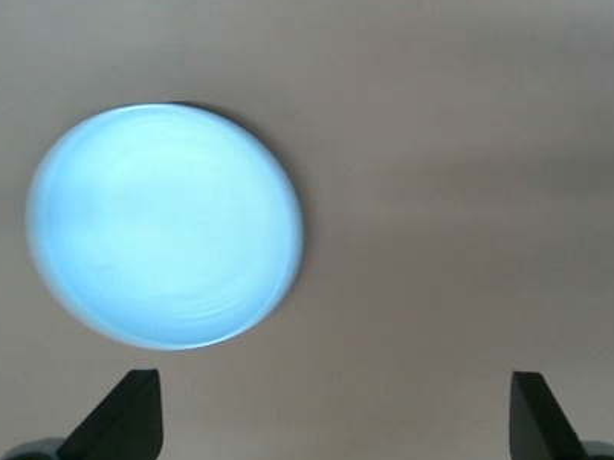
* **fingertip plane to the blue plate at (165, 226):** 304 mm.
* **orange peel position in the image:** Not in view.
